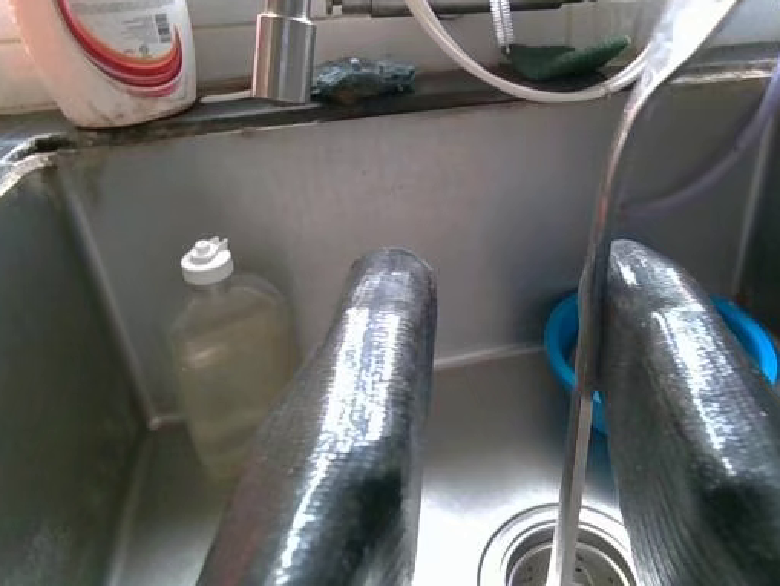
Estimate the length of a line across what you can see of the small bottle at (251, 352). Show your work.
Real span ~ 7.2 cm
Endpoints: (176, 365), (294, 346)
Span in pixels = sqrt((294 - 176)**2 + (365 - 346)**2) = 120 px
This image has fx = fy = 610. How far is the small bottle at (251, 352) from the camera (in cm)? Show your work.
Depth = focal length * real span / span in pixels = 610 * 7.2 / 120 = 36.6 cm
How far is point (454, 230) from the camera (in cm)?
45.5
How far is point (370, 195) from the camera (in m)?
0.426
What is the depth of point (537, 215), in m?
0.469
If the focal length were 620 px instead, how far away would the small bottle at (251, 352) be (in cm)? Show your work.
Depth = focal length * real span / span in pixels = 620 * 7.2 / 120 = 37.2 cm
